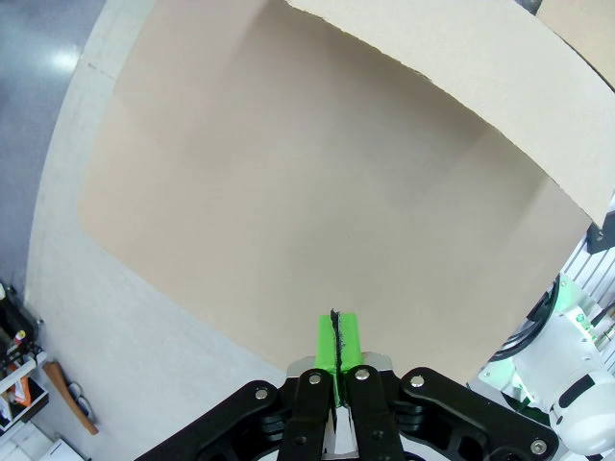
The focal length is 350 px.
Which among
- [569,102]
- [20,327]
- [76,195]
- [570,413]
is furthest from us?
[20,327]

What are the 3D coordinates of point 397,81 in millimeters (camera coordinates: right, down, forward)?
(95, -157, 326)

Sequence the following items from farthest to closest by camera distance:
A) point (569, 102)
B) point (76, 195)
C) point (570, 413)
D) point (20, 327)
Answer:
point (20, 327) > point (76, 195) > point (570, 413) > point (569, 102)

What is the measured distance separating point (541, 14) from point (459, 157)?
175 millimetres

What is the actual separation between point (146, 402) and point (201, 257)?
6.035ft

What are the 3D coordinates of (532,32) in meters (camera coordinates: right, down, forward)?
(0.173, -0.153, 0.191)

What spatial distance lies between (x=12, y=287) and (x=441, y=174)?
8.866 ft

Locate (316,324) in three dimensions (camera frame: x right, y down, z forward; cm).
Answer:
(1.4, 11.0, 41.4)

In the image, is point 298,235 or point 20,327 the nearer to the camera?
point 298,235

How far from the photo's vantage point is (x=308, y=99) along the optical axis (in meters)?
0.348

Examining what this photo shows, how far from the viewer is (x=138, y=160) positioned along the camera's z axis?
0.402 m

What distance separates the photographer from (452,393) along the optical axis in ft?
0.300

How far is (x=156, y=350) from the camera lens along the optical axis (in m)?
1.603

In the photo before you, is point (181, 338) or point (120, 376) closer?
point (181, 338)

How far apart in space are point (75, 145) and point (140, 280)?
753mm

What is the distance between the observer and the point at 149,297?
152.1 cm

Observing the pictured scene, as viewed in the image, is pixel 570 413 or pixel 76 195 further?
pixel 76 195

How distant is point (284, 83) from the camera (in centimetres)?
34.7

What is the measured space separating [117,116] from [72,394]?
2504 mm

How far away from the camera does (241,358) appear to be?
59.17 inches

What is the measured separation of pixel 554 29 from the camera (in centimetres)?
19.4

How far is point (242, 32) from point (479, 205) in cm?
32.2

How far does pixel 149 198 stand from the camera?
41.3 centimetres
